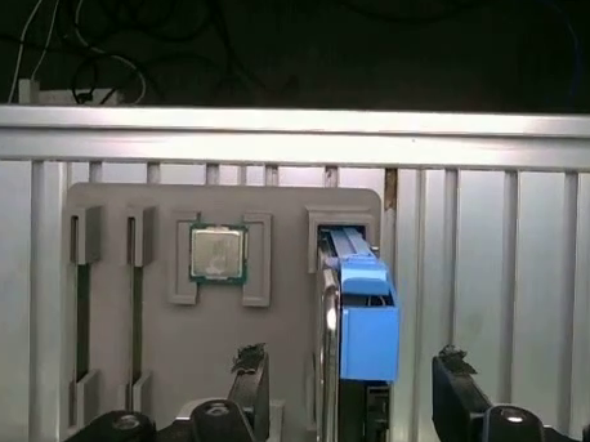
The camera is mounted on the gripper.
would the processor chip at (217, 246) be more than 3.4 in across no
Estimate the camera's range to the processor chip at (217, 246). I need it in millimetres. 322
